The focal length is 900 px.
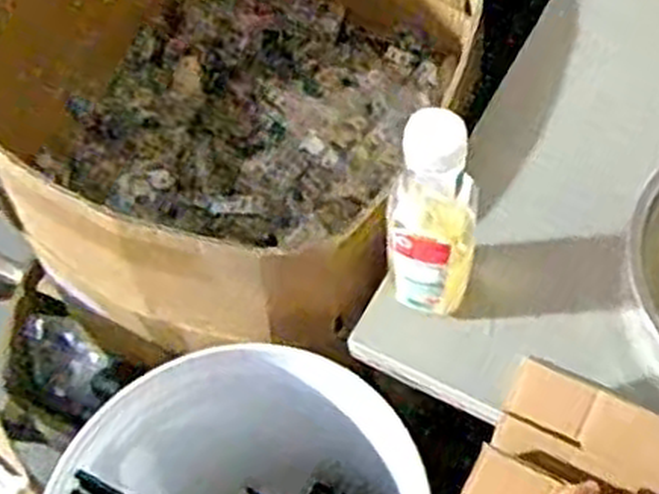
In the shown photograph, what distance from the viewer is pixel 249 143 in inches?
40.89

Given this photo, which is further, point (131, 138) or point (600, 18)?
point (131, 138)

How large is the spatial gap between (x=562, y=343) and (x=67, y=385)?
71.1cm

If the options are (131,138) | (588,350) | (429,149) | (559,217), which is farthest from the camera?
(131,138)

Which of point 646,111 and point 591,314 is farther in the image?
point 646,111

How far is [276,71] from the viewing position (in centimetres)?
107.8

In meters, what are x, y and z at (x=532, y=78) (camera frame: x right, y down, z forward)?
(0.198, -0.164, 0.849)

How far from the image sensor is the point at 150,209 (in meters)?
0.965

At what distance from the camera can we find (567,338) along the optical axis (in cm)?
69.3

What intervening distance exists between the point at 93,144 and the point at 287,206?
8.37 inches

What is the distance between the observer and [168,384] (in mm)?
773

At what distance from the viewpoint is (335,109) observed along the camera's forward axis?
1066 millimetres

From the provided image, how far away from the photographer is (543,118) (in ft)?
2.696

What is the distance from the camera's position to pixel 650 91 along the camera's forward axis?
2.794ft

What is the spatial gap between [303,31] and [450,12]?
190mm

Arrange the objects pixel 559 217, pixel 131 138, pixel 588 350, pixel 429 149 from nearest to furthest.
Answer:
pixel 429 149
pixel 588 350
pixel 559 217
pixel 131 138

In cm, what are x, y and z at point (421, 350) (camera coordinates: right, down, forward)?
(7.6, 8.3, 72.1)

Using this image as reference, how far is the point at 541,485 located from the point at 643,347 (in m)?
0.148

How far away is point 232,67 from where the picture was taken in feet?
3.499

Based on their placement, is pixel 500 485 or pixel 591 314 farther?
pixel 591 314

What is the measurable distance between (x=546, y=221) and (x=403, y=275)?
0.181 meters

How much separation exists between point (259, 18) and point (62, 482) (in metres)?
0.578

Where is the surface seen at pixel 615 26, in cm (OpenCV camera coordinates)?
(28.3, -21.8, 85.2)
